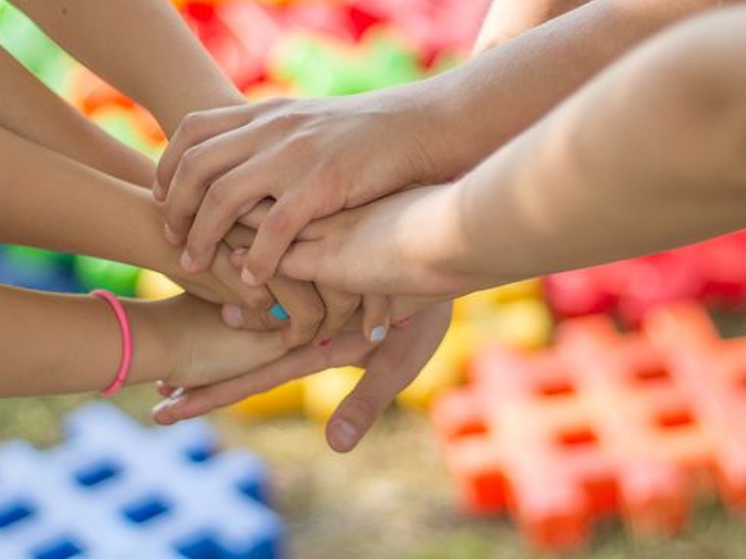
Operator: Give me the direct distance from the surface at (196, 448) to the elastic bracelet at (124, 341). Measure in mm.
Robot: 310 millimeters
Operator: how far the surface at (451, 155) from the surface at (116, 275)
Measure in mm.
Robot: 543 millimeters
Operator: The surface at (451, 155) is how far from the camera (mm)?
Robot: 1062 millimeters
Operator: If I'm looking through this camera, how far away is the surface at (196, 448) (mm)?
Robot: 1401 millimeters
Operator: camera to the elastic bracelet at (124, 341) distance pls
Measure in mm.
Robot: 1101 millimeters
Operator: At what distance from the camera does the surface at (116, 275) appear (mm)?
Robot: 1561 millimeters
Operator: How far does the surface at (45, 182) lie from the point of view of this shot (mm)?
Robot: 1082 millimeters
